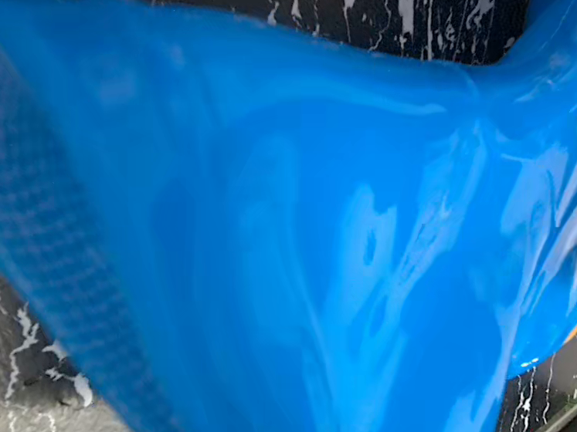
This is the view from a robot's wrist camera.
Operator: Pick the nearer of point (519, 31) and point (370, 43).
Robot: Point (370, 43).
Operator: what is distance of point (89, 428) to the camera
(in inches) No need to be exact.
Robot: ~7 inches.
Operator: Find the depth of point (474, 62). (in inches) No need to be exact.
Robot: ~9 inches.
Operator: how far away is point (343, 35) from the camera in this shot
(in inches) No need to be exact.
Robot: ~8 inches.
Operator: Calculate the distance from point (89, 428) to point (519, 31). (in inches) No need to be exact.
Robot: ~10 inches.
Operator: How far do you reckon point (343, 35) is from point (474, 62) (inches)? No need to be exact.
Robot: ~3 inches.
